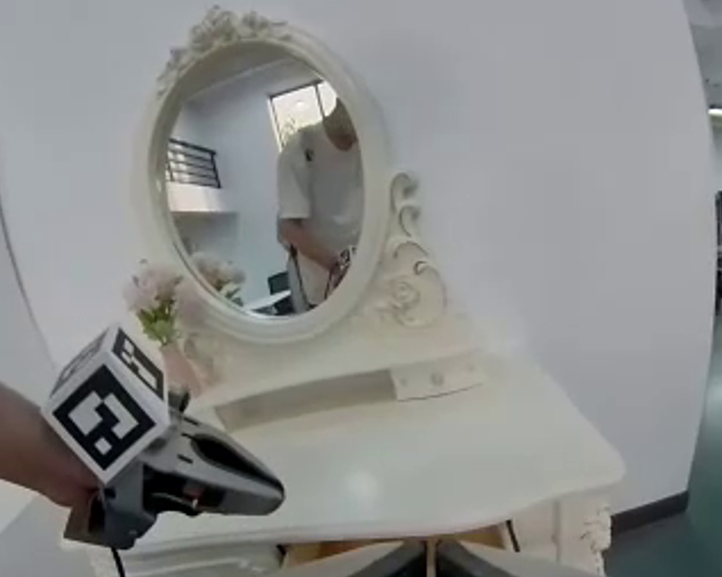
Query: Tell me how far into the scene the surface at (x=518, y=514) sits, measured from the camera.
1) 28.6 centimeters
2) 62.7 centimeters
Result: 1
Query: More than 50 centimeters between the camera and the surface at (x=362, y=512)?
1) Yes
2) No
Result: 2
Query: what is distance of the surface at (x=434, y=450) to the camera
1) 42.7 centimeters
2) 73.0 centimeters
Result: 1
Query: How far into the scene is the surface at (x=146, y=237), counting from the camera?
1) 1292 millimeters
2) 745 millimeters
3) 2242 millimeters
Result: 2
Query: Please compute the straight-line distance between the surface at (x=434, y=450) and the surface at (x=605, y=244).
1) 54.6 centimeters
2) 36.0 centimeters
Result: 1
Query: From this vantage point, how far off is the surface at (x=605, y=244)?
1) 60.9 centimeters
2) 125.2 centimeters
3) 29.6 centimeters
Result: 1
